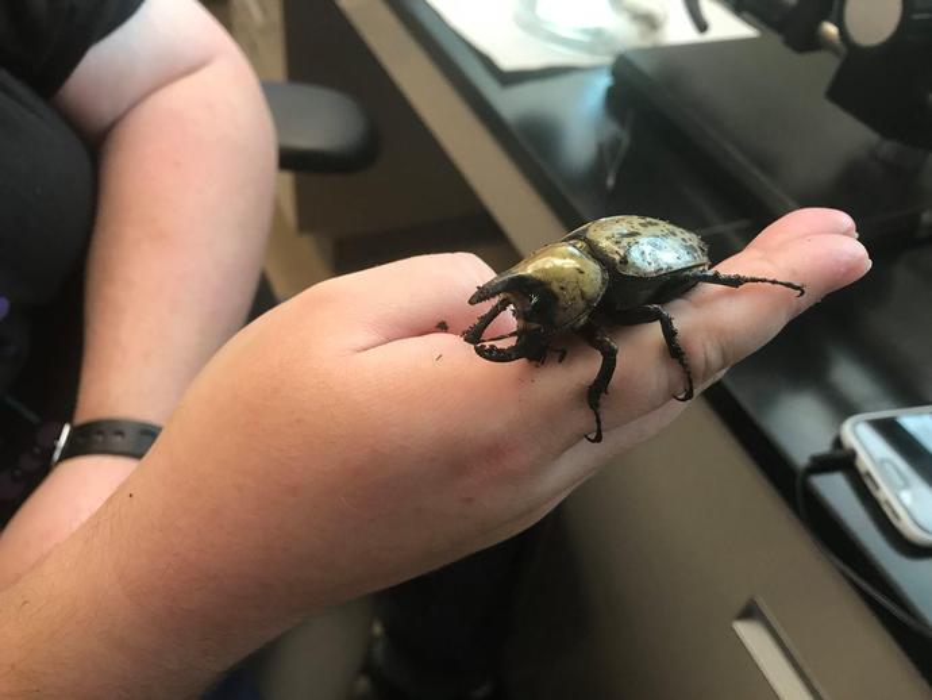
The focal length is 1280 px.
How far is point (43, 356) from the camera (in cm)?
81.6
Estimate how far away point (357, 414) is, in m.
0.52
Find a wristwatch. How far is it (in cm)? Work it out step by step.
Pixel: (106, 438)
Endpoints: (56, 443), (161, 430)
Size in the image = √((161 − 56)² + (443 − 430)²) = 106 px
Physical size ≈ 6.0 cm
Depth = focal length × physical size ÷ size in the image = 1280 × 6.0 ÷ 106 = 72.5 cm
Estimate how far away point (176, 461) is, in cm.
56.3
